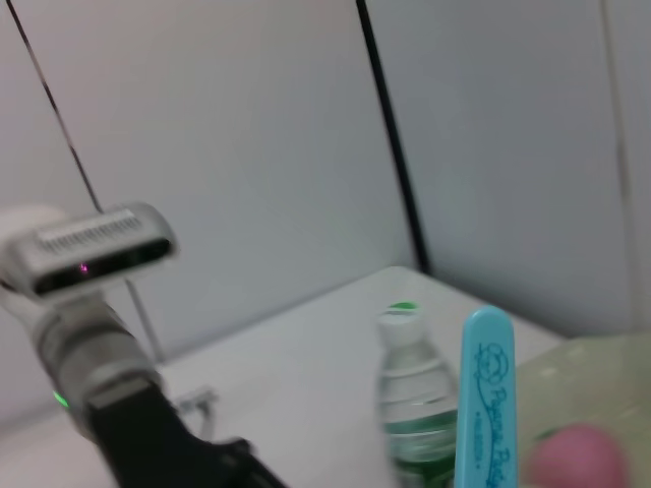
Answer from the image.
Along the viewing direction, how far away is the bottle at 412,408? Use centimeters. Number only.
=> 40.1
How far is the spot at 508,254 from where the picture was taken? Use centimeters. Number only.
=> 73.9
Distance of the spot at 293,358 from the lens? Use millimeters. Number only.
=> 758
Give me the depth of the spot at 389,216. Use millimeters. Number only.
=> 911
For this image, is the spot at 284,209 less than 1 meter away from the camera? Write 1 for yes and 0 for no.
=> 1
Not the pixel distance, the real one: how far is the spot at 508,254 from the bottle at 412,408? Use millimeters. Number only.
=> 385
